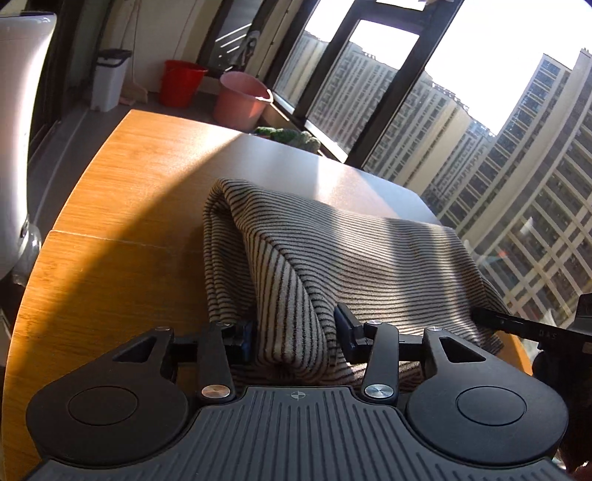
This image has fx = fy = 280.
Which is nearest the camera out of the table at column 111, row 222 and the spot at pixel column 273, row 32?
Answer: The table at column 111, row 222, by the look of it.
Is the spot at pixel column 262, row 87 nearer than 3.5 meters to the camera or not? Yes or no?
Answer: Yes.
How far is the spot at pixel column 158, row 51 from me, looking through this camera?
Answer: I'd estimate 1.51 meters.
